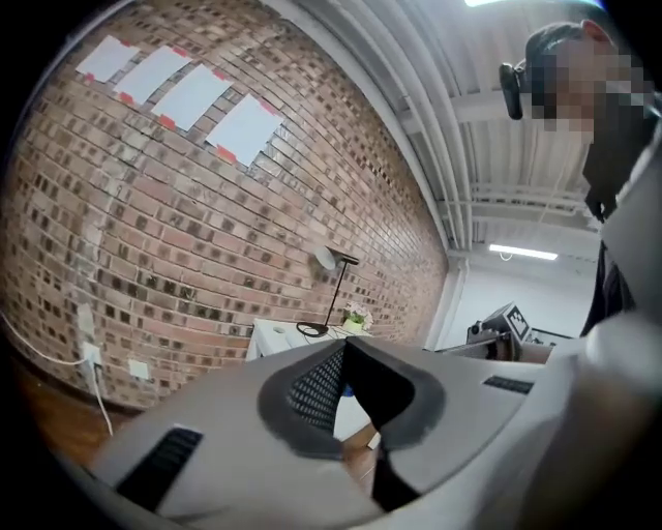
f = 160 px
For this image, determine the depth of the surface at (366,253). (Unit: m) Close to 1.13 m.
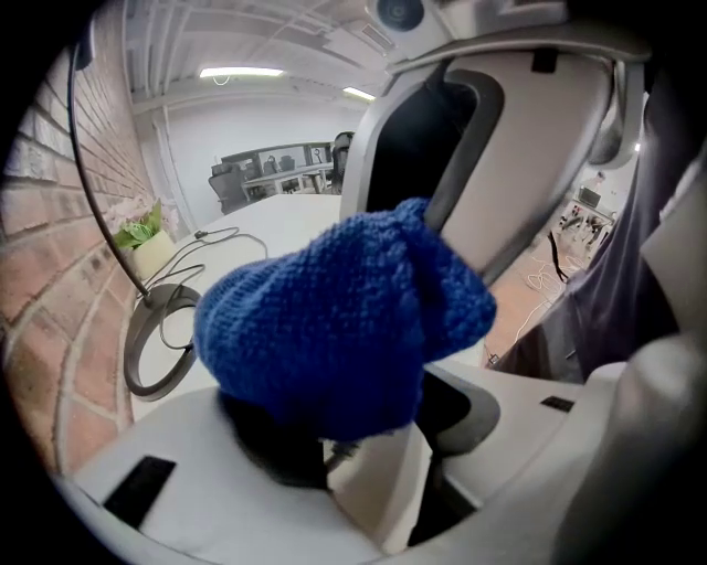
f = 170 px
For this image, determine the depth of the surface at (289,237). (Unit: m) Close to 0.28 m.
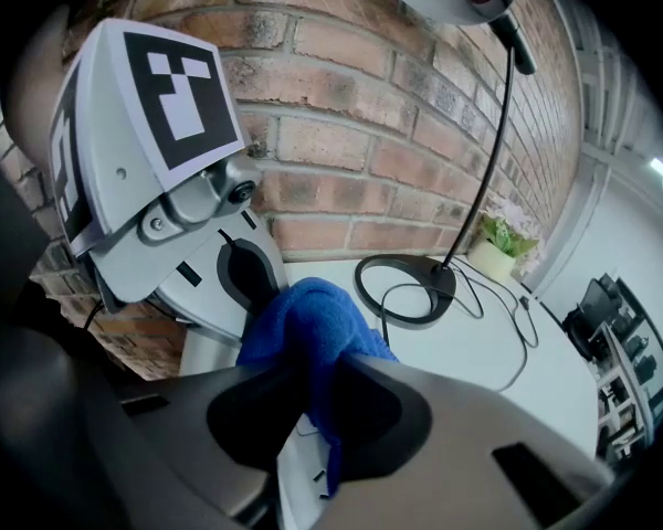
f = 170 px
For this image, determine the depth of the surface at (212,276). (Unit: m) Close to 0.08 m.
